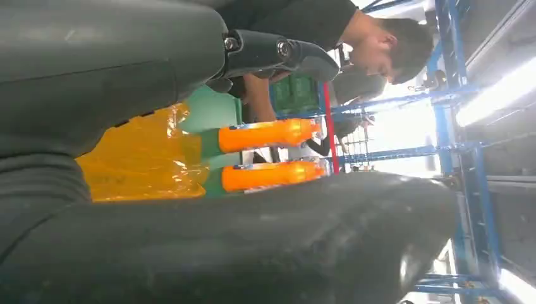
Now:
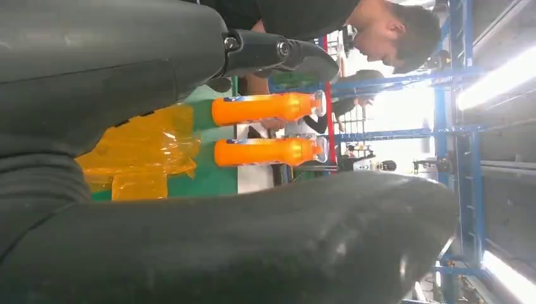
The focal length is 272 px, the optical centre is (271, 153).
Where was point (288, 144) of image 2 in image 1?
[292, 167]
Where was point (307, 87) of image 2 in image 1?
[308, 111]
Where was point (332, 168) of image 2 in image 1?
hidden
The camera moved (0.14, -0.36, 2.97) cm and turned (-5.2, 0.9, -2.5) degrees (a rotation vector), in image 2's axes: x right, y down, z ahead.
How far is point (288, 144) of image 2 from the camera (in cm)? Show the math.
Same point in image 1: (292, 167)
Lens distortion: small
Without the rotation = (292, 167) rotated by (5.2, -0.9, 2.5) degrees = (288, 143)
Shift in y = 143 − 144 = -1 px, too small to triangulate
Estimated depth ≈ 67.4 cm
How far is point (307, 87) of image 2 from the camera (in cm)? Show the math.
Same point in image 1: (308, 111)
Lens distortion: small
Without the rotation = (308, 111) rotated by (5.2, -0.9, 2.5) degrees = (307, 87)
Shift in x = 307 − 307 = 0 px, too small to triangulate
Estimated depth ≈ 238.2 cm
